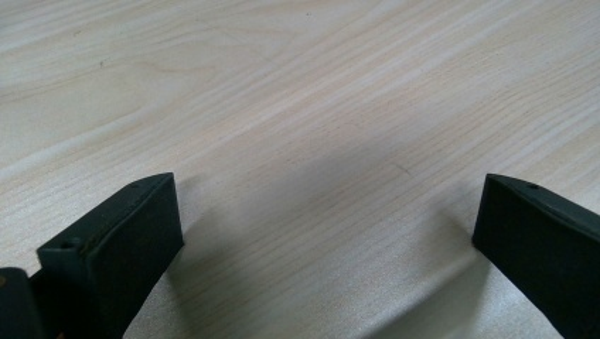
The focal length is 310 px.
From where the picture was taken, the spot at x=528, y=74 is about 150 millimeters away.
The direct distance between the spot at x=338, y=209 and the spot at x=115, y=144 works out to 95 millimeters.
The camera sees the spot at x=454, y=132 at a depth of 134 millimeters.
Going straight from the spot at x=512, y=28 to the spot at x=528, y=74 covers 35 millimeters.
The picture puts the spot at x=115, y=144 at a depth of 126 millimeters.
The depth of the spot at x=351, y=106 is 142 millimeters.
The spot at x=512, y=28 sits 167 millimeters from the camera.
